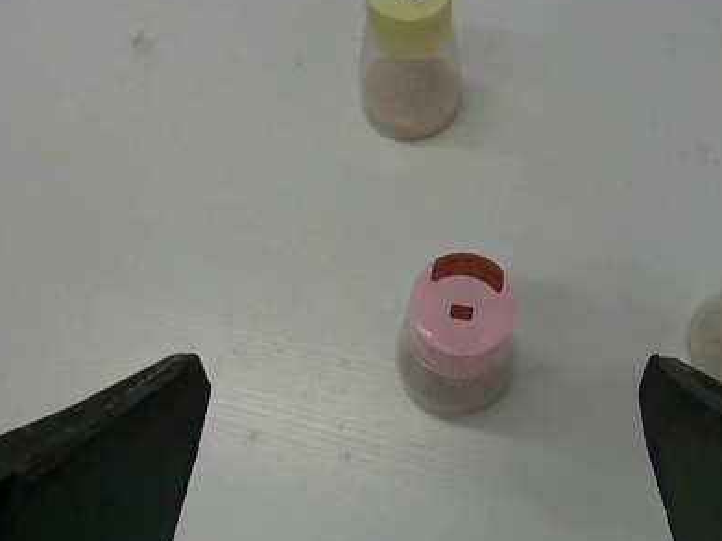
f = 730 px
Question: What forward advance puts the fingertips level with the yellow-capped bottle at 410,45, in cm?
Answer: about 25.0cm

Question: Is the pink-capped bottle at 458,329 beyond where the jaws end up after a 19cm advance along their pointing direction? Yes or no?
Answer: no

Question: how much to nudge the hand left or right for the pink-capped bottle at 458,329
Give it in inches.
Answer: 0.6in right

